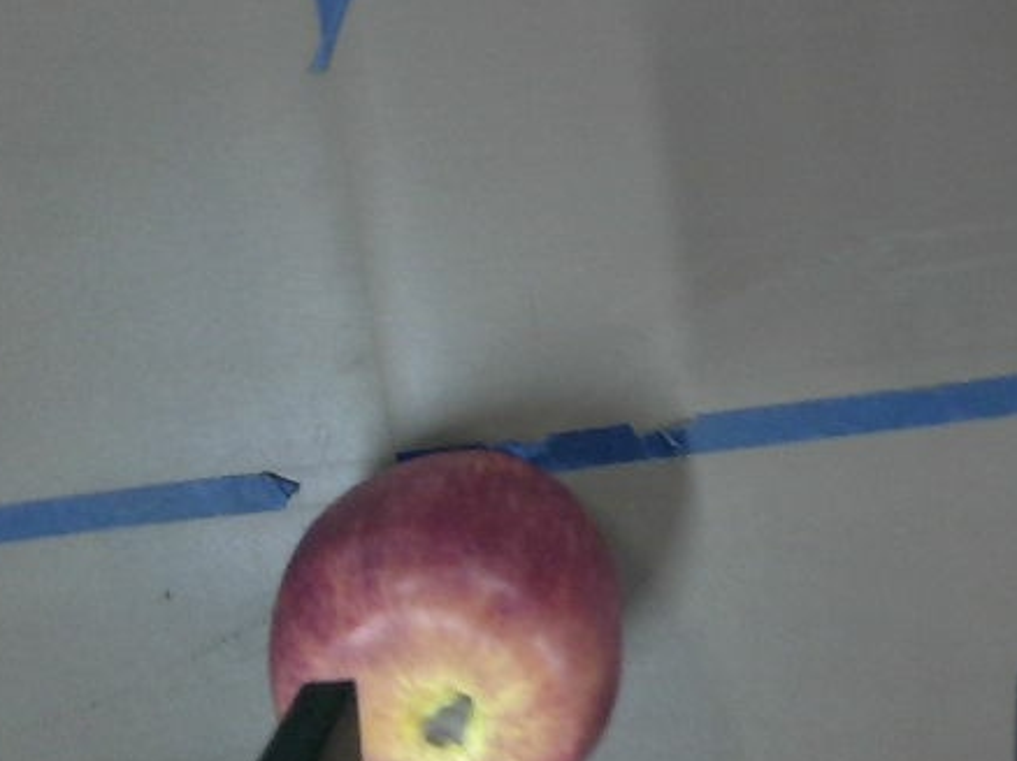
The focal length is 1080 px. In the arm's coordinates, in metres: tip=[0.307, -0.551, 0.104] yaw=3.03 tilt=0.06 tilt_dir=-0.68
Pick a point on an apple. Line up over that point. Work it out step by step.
Apple: pixel (453, 588)
Spot straight below the gripper: (673, 510)
Offset right in the image ≈ -0.043 m
Offset up in the image ≈ 0.002 m
Image right, in the arm's axes = (cos(yaw), sin(yaw)) = (cos(3.03), sin(3.03)) = (-0.994, 0.111)
Image up, in the arm's axes = (-sin(yaw), cos(yaw)) = (-0.111, -0.994)
Move = offset right * image right + offset up * image up = -0.043 * (-0.994, 0.111) + 0.002 * (-0.111, -0.994) = (0.043, -0.007) m
Goal = tip + move = (0.307, -0.551) + (0.043, -0.007) = (0.350, -0.558) m
Length of the move = sqrt(0.043^2 + (-0.007)^2) = 0.044 m
Lined up before moving (within 0.02 m)? 0.044 >= 0.02, so no
